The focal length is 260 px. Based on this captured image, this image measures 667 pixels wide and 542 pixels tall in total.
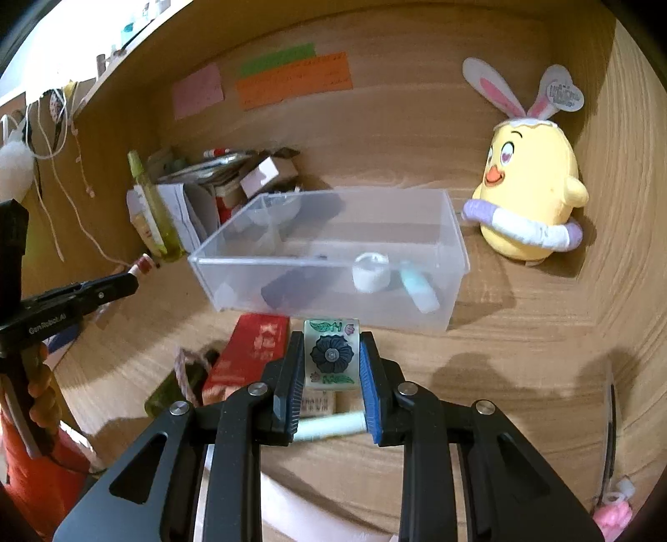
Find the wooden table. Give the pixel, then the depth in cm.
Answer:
(521, 345), 17.8 cm

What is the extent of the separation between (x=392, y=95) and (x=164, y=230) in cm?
43.4

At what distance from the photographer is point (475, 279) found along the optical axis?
0.842 feet

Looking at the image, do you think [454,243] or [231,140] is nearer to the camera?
[454,243]

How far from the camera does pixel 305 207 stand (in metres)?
0.343

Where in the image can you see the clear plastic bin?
[329,250]

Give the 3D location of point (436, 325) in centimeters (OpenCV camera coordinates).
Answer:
(9.4, 4.3, 20.8)

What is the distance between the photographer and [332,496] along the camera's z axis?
12.0cm

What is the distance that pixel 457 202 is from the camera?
14.51 inches

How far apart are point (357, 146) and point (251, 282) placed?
0.276 meters

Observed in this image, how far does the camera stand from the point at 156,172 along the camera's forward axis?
0.406 meters

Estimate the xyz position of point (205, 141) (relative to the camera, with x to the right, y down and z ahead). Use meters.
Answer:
(-0.255, -0.279, 0.435)

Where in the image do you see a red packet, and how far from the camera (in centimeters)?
(250, 355), 20.7 centimeters

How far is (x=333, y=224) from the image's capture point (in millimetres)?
348

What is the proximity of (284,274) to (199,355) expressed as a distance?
10.1cm

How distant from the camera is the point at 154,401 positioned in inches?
5.30

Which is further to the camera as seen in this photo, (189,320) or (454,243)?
(189,320)

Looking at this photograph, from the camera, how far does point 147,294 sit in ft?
1.126

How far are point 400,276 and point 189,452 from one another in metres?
0.168

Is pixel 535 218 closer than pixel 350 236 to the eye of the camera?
Yes
